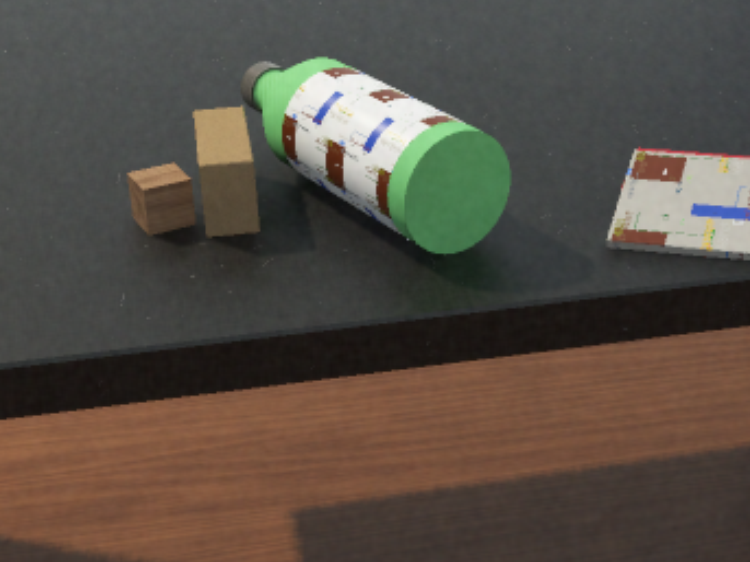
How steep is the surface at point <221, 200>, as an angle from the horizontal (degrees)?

90°

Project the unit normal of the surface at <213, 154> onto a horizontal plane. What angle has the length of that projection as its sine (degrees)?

1°

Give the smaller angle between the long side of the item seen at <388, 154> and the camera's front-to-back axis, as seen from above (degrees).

31°

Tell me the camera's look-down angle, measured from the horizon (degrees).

27°

